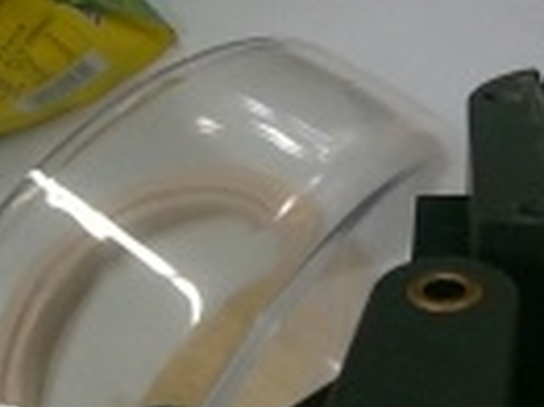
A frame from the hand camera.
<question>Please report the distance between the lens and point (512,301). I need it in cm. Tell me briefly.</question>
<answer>The z-distance from the camera to point (512,301) is 7.1 centimetres.</answer>
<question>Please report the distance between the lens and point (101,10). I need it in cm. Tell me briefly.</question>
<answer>The z-distance from the camera to point (101,10) is 33.4 centimetres.</answer>
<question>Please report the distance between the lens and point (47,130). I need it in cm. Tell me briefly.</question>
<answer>The z-distance from the camera to point (47,130) is 36.1 centimetres.</answer>
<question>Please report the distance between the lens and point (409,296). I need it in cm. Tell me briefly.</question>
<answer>The z-distance from the camera to point (409,296) is 7.3 centimetres.</answer>
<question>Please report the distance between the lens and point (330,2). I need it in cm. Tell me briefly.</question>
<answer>The z-distance from the camera to point (330,2) is 33.4 centimetres.</answer>
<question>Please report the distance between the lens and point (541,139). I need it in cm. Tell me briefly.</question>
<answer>The z-distance from the camera to point (541,139) is 9.0 centimetres.</answer>
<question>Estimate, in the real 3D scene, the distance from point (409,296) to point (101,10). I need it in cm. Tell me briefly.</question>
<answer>The distance of point (409,296) from point (101,10) is about 28.1 centimetres.</answer>
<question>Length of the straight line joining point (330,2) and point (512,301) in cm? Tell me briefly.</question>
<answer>The distance from point (330,2) to point (512,301) is 27.6 centimetres.</answer>
